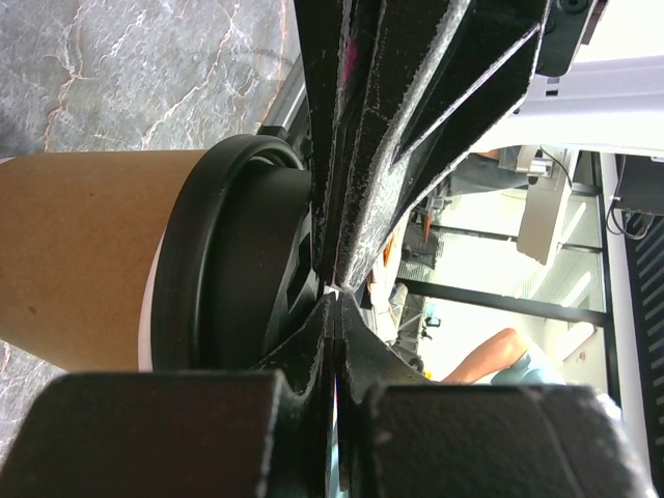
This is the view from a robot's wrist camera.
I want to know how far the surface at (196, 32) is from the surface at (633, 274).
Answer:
440.9 cm
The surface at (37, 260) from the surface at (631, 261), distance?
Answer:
453.2 cm
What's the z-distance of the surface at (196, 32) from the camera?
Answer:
21.8 cm
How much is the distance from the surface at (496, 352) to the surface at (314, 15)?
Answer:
115.4 cm
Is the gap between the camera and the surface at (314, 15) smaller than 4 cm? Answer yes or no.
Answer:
No
